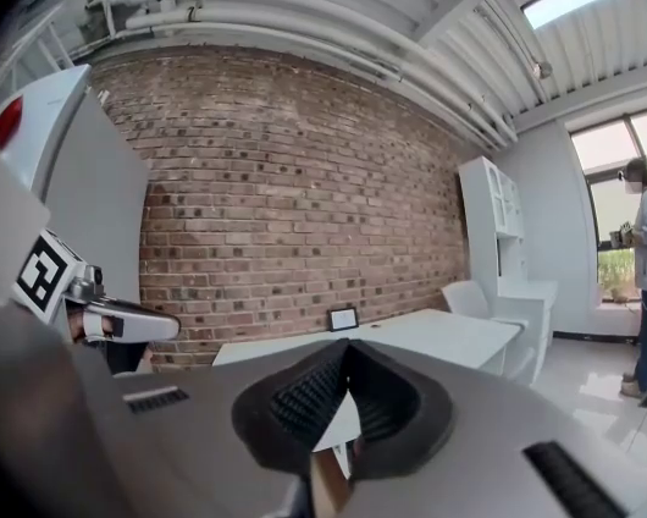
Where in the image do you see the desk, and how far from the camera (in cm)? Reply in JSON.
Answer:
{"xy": [424, 331], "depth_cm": 77.1}

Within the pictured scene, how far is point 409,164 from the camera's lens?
1158 millimetres

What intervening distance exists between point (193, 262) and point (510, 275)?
102.36 inches

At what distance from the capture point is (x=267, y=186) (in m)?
0.856

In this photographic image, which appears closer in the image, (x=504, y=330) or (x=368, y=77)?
(x=504, y=330)

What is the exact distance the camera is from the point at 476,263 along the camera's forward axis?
3.988 ft

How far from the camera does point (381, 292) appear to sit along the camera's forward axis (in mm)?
1043

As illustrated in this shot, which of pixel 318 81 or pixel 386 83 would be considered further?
pixel 386 83

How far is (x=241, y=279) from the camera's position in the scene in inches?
32.02

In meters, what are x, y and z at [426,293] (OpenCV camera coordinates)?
(0.719, 0.256, 1.168)

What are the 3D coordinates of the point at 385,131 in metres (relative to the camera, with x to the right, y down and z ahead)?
(0.417, -0.917, 1.100)

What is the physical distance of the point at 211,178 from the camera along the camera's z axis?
0.772 meters

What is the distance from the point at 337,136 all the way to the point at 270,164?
45.2 centimetres

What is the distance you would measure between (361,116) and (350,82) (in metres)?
0.350

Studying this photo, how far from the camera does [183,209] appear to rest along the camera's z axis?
734 mm

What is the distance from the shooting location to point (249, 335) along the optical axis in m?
0.814

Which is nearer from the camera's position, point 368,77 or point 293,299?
point 293,299

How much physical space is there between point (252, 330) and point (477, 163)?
1985mm
